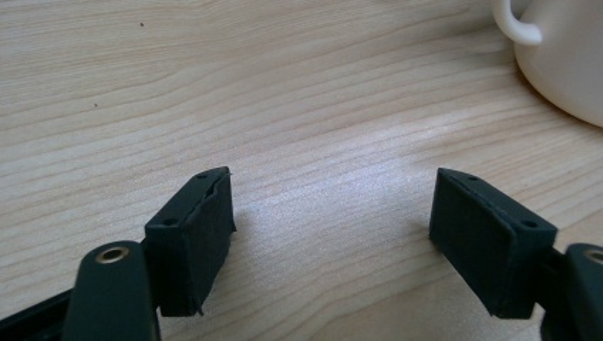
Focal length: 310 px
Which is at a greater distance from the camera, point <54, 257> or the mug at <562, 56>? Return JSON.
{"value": "mug at <562, 56>"}
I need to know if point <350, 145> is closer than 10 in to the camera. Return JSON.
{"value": true}
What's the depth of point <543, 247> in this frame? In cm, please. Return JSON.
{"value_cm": 6}
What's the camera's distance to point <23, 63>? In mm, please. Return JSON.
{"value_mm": 144}
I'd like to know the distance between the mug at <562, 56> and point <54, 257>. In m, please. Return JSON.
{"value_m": 0.20}
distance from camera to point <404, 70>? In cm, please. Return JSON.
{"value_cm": 14}
